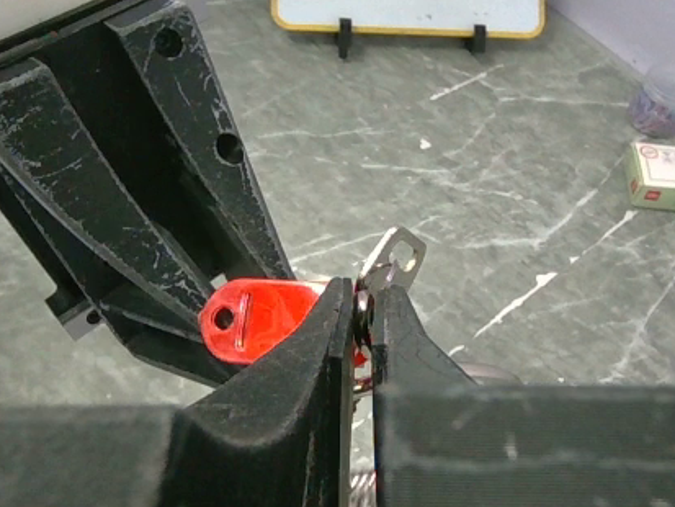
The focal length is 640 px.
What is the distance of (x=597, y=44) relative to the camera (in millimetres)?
719

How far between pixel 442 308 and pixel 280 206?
0.17m

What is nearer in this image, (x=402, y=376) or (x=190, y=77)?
(x=402, y=376)

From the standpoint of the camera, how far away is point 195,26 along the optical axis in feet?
0.58

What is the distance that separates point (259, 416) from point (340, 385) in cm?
1.9

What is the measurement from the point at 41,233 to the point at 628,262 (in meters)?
0.50

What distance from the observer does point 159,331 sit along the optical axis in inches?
8.75

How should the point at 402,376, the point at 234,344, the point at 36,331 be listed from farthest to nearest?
the point at 36,331 → the point at 234,344 → the point at 402,376

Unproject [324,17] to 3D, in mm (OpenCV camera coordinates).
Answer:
(-14, -251, 672)

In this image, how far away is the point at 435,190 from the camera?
594mm

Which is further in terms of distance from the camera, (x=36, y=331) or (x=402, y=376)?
(x=36, y=331)

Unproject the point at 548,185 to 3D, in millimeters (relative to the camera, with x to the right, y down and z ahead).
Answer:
(203, -65, 600)

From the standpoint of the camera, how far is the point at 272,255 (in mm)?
189

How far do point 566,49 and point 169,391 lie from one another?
56.0 cm

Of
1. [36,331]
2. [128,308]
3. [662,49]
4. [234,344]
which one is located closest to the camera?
[234,344]

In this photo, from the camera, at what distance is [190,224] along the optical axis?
0.680ft

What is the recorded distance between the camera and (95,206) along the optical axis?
173mm

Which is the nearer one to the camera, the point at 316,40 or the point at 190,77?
the point at 190,77

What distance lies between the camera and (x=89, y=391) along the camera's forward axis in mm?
485

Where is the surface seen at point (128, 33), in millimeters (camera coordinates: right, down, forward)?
(-54, -58, 170)

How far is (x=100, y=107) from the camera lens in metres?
0.18

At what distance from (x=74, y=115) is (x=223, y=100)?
4.0 centimetres

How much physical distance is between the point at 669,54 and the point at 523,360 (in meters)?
0.42
